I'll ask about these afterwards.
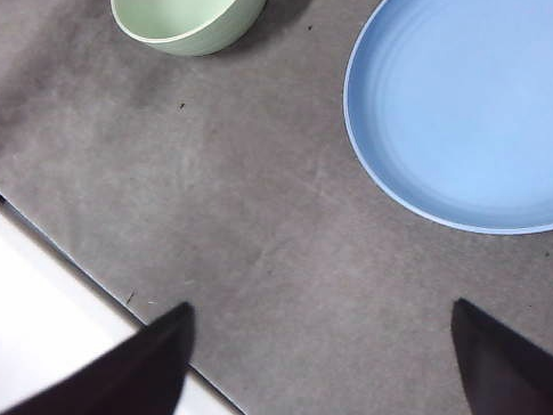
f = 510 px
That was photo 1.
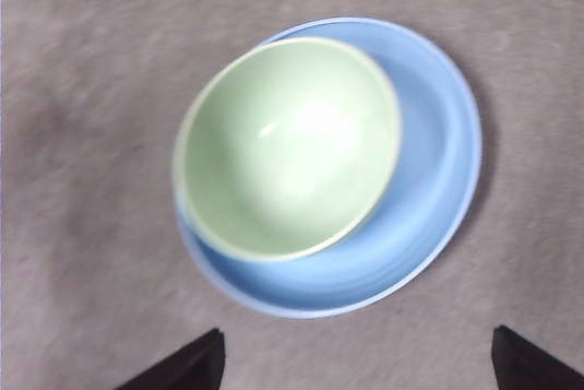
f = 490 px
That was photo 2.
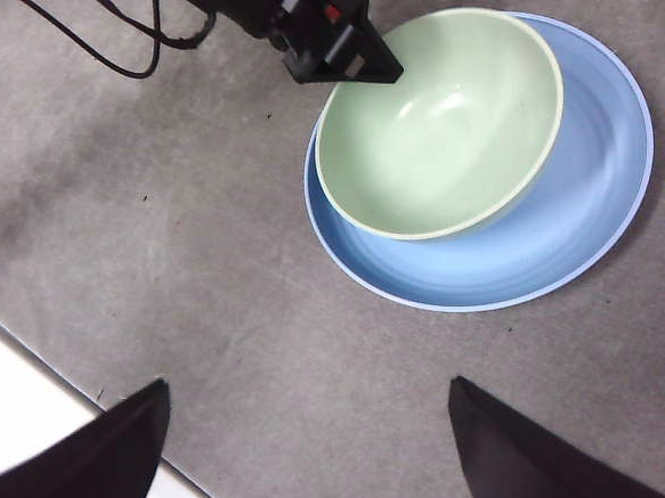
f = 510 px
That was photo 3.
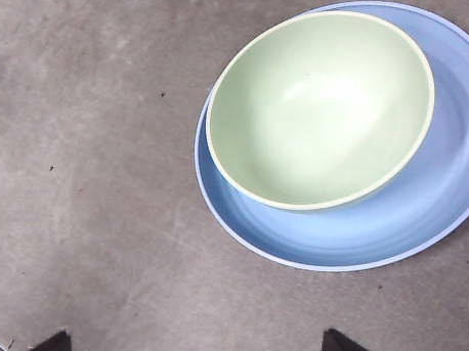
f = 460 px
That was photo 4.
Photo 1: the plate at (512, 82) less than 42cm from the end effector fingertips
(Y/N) Y.
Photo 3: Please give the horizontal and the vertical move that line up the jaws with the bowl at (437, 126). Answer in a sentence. To face the bowl at (437, 126) head-on, the hand should translate 8.6cm right and 3.8cm up.
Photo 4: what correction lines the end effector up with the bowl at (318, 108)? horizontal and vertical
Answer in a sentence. Pointing the fingers straight at the bowl at (318, 108) calls for a shift of 9.2cm right and 3.4cm up.
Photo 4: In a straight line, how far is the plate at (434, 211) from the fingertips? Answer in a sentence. The plate at (434, 211) sits 22.9cm from the gripper's fingertips.
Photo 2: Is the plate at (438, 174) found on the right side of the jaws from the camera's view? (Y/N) Y.
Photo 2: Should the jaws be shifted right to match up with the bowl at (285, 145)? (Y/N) N.
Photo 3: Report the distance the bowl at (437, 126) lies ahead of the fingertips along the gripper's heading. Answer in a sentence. For the fingertips to be even with the bowl at (437, 126), the arm must advance 25.4cm.
